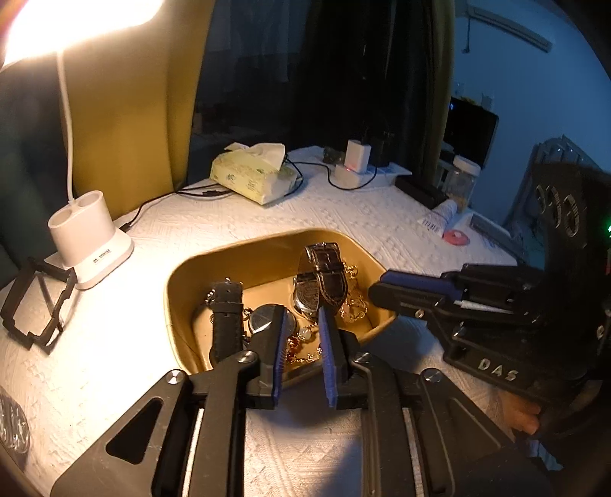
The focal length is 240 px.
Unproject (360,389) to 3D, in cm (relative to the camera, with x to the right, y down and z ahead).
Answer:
(1.9, 4.6, 6.6)

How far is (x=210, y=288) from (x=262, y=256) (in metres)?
0.055

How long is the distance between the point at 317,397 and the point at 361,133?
436 millimetres

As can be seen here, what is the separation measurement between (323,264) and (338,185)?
0.312 meters

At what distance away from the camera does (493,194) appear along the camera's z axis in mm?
1414

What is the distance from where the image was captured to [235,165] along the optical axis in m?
0.333

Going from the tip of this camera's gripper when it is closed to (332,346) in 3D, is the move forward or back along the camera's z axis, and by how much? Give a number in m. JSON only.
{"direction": "back", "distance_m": 0.046}

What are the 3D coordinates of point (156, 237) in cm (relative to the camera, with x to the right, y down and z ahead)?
(-19.3, -1.5, 26.7)

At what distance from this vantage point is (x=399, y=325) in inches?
8.14

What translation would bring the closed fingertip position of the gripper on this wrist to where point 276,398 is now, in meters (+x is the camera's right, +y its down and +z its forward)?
(-0.009, 0.016, -0.063)

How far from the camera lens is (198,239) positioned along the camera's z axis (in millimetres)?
275

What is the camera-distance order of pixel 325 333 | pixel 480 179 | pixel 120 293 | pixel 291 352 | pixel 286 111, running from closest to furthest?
pixel 325 333 → pixel 291 352 → pixel 120 293 → pixel 286 111 → pixel 480 179

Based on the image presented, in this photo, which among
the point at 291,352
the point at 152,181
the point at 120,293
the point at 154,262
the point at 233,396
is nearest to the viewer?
the point at 233,396

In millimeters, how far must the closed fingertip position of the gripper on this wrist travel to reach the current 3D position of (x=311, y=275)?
90

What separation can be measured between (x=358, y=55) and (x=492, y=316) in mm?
1049

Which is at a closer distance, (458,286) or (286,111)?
(458,286)

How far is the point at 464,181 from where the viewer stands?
1.281ft

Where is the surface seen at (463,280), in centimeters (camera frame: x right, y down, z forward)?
(11.0, 2.2, 13.3)

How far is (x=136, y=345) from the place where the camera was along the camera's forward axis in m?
0.152

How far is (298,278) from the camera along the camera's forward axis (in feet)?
0.714

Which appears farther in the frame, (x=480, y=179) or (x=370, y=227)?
(x=480, y=179)

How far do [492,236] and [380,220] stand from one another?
26.5 centimetres

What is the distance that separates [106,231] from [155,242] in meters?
0.076

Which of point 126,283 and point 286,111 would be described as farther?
point 286,111

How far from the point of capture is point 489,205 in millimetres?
1477

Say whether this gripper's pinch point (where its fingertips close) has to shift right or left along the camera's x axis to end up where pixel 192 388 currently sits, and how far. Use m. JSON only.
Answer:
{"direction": "left", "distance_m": 0.038}

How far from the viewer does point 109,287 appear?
191mm
